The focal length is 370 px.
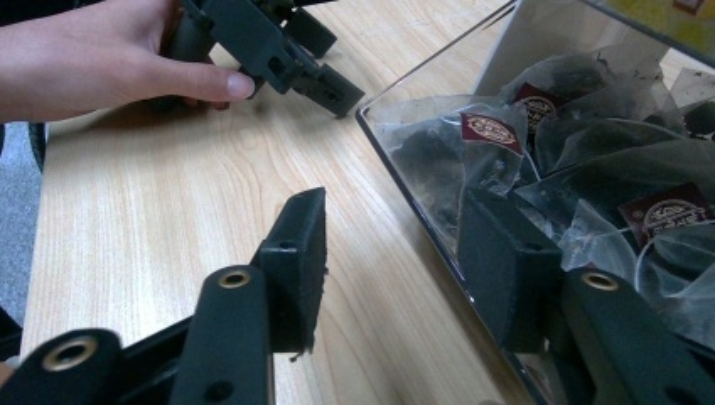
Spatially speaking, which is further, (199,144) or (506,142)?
(199,144)

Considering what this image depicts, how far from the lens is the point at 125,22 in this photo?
208 millimetres

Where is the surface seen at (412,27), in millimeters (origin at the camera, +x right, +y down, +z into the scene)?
(54, -171, 358)

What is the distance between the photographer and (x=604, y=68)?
0.132 m

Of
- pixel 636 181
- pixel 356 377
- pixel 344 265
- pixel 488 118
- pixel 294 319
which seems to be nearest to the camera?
pixel 294 319

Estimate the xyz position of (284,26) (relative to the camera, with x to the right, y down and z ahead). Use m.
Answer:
(-0.058, -0.141, 0.294)

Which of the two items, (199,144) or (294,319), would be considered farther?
(199,144)

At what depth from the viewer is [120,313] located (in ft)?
0.561

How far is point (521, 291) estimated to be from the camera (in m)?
0.074

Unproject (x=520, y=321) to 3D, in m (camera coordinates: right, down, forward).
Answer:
(0.034, 0.025, 0.076)

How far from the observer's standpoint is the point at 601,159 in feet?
0.385

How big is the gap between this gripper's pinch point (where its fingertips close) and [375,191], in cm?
11.1

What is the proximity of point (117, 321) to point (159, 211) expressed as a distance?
0.065m

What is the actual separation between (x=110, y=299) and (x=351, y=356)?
0.119m

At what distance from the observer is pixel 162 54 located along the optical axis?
0.239 metres

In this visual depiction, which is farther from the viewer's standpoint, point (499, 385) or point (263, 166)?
point (263, 166)

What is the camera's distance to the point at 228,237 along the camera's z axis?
0.199 metres

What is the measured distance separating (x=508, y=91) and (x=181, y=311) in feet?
0.573

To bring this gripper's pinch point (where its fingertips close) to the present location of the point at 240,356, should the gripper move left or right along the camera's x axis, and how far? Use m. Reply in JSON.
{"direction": "left", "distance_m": 0.026}

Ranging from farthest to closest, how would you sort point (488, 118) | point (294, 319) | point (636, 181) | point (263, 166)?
point (263, 166), point (488, 118), point (636, 181), point (294, 319)

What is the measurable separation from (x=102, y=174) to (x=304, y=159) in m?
0.126

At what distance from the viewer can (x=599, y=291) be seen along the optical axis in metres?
0.065

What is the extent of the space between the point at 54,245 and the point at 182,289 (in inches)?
3.14

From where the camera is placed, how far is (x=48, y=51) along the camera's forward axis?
0.189 m

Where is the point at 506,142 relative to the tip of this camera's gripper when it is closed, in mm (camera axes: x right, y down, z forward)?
(43, -27, 15)

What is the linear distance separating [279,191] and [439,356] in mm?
127

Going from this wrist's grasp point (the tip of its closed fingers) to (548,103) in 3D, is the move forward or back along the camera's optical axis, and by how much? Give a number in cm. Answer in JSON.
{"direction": "forward", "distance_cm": 2.5}
